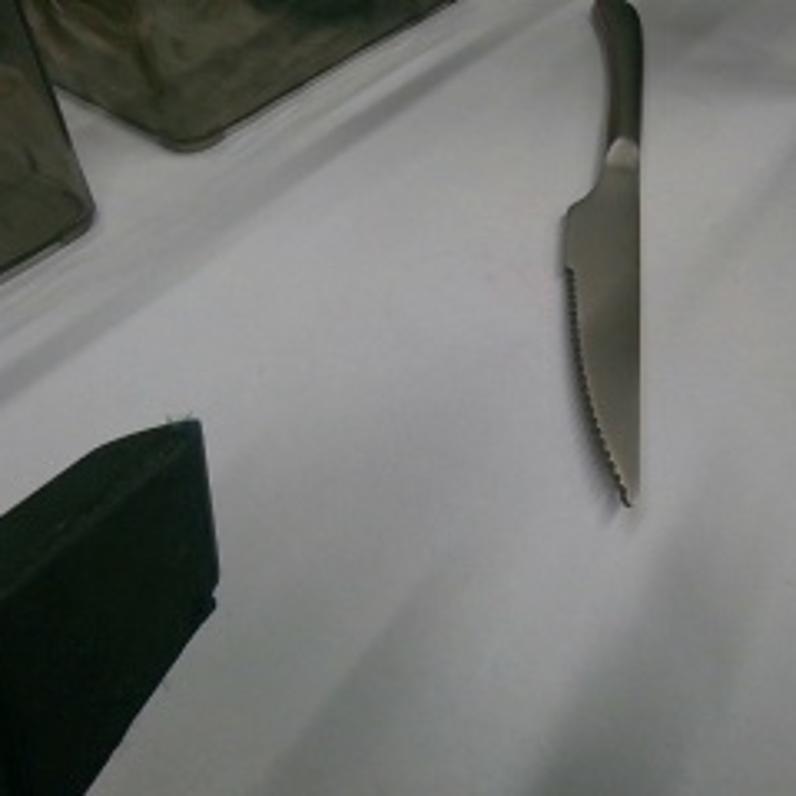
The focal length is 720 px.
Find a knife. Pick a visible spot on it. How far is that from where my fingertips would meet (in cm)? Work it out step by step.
Where the fingertips would meet: at (562, 446), depth ~ 11.4 cm
Knife: at (601, 223), depth ~ 20.6 cm
Forward = object depth - fingertip depth = 20.6 - 11.4 = 9.2 cm
Right of the fingertips ~ 1.9 cm
Down from the fingertips ~ -5.8 cm
Total distance = sqrt(forward**2 + right**2 + down**2) = sqrt(9.2**2 + 1.9**2 + (-5.8)**2) = 11.0 cm
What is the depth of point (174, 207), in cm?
19.6
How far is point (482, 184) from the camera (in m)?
0.217
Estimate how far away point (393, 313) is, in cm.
18.2
